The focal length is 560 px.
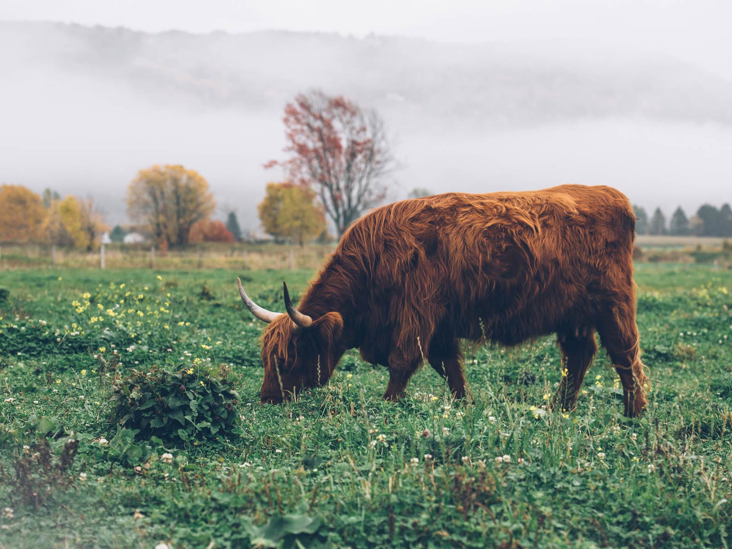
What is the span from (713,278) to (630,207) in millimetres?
19799

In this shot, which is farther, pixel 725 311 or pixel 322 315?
pixel 725 311

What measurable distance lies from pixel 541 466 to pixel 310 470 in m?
1.34

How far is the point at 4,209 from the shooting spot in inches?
2683

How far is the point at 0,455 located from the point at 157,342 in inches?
147

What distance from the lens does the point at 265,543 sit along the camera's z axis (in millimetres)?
2416

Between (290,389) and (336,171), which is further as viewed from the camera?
(336,171)

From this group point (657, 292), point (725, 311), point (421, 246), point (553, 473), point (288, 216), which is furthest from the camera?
point (288, 216)

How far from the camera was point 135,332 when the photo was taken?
713cm

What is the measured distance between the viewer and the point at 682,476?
10.7 ft

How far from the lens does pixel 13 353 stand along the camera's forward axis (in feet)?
21.7

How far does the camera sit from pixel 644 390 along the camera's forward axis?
5349 mm

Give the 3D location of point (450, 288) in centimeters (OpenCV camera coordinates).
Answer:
(76, 13, 504)

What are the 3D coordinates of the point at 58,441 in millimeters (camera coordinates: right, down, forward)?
(-1923, 1044, 3436)

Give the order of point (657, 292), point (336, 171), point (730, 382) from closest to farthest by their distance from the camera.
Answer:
point (730, 382) < point (657, 292) < point (336, 171)

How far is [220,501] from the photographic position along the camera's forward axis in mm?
2813

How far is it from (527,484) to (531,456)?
1.14 ft

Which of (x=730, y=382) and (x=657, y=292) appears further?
(x=657, y=292)

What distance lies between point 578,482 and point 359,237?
121 inches

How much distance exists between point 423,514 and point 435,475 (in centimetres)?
41

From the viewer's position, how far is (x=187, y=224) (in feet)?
160

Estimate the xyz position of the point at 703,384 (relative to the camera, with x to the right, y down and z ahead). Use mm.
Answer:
(3815, 1248, 6385)

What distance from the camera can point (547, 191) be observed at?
19.0 feet
